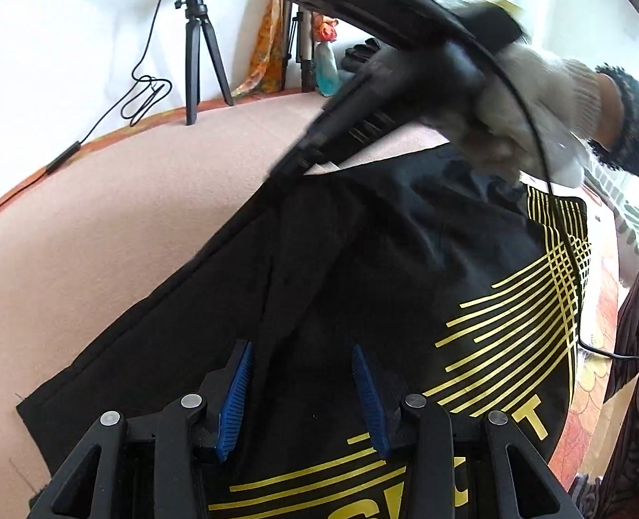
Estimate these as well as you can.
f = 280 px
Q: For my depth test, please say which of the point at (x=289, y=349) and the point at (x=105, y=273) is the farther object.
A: the point at (x=105, y=273)
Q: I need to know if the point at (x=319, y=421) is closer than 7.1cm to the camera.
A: no
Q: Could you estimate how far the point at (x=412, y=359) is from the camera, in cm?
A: 12.9cm
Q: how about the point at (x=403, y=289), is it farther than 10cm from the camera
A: yes
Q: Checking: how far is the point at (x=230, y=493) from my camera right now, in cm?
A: 8.3cm
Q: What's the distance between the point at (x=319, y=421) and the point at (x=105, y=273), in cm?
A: 21.4cm
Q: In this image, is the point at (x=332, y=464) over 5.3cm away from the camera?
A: yes
